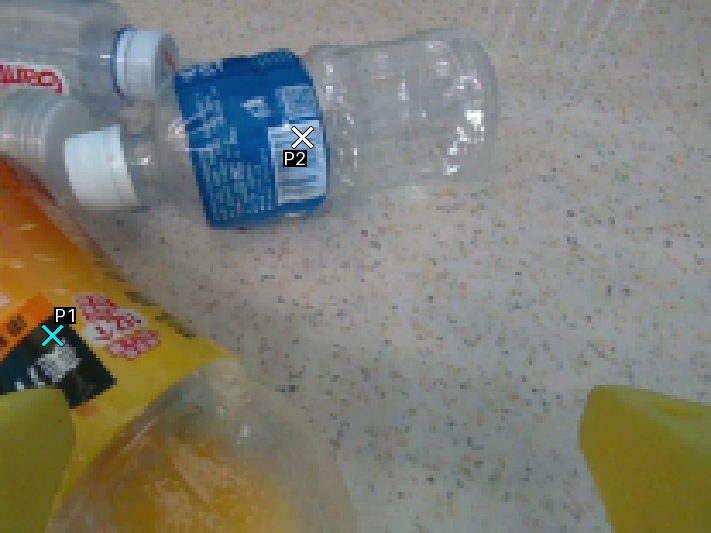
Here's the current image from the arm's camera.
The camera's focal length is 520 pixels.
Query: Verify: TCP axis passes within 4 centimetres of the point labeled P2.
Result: Yep.
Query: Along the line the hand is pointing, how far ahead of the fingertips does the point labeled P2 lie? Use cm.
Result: 10.4
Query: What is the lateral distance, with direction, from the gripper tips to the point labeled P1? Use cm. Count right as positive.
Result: -6.4
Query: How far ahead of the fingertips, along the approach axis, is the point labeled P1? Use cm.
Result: 2.8
